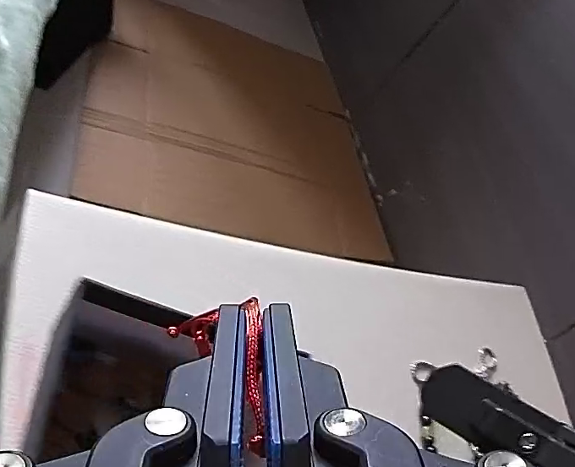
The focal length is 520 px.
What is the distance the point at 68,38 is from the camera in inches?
33.60

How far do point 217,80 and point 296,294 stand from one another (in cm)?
93.9

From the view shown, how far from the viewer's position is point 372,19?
1.322 metres

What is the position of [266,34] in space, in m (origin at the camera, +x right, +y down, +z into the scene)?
(-0.054, -0.563, 1.398)

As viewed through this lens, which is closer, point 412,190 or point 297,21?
point 412,190

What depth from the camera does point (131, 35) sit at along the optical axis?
1.085 m

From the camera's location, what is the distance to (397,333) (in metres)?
0.353

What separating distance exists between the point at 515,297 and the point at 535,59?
0.626 m

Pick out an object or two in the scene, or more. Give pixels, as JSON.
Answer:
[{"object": "open black jewelry box", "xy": [84, 317]}, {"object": "red cord bracelet", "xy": [212, 323]}]

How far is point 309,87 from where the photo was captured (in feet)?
4.453

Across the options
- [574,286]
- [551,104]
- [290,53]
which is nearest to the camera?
[574,286]

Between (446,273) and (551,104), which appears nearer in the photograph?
(551,104)

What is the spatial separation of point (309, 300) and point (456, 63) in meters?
0.906

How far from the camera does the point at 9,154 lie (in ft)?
0.909

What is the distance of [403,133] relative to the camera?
3.833 ft

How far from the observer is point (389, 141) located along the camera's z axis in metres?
1.205

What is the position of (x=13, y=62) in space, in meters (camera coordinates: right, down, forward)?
(-0.186, -0.115, 0.306)

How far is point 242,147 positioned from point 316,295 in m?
0.783
